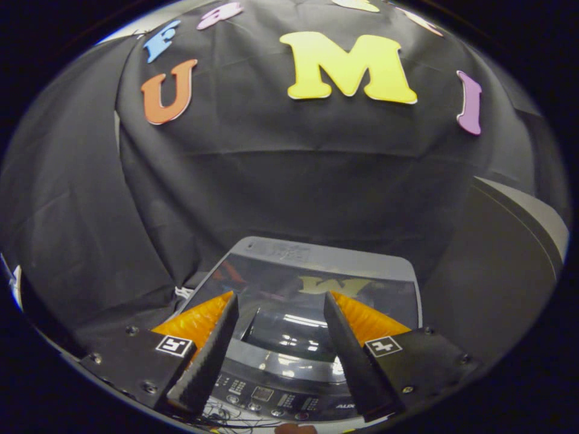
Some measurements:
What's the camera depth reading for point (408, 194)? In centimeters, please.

50.9

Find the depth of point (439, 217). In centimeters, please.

50.6

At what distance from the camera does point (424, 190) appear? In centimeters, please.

48.4

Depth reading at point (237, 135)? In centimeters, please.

54.9

